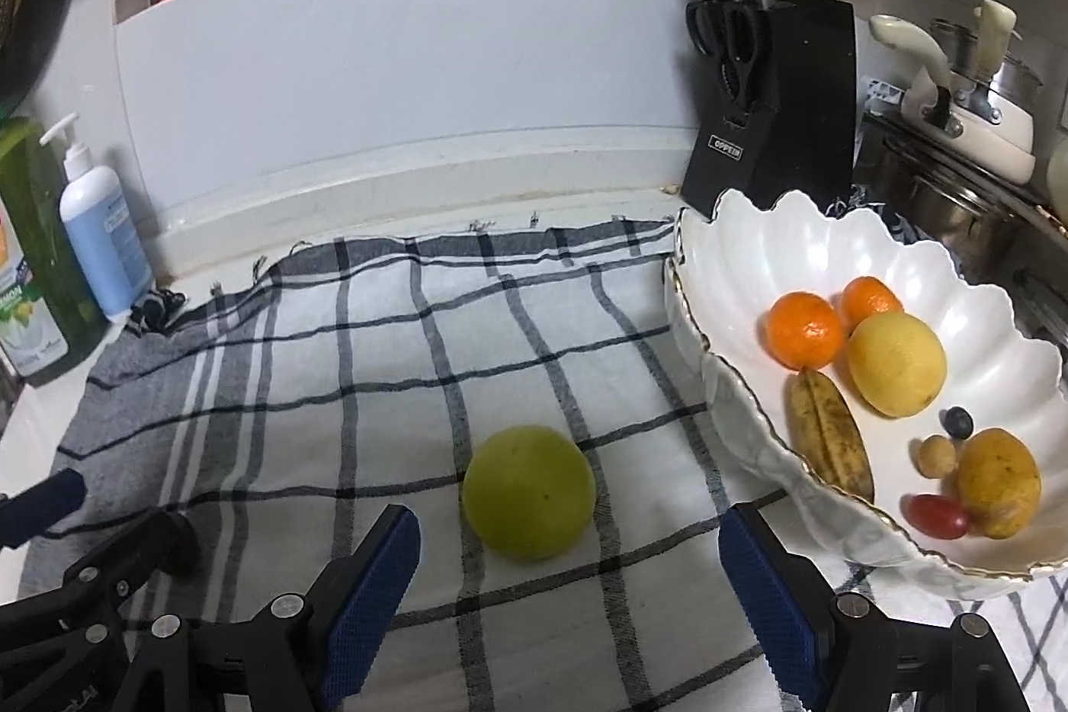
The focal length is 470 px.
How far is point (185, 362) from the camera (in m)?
0.23
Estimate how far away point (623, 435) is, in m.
0.22
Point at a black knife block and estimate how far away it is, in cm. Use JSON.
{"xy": [776, 102], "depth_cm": 29.3}
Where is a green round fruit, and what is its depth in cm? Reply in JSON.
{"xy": [528, 492], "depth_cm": 15.1}
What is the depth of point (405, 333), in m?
0.26
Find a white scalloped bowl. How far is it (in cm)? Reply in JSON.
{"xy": [829, 239], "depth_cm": 28.7}
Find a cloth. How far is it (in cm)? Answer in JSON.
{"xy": [410, 376], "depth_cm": 23.5}
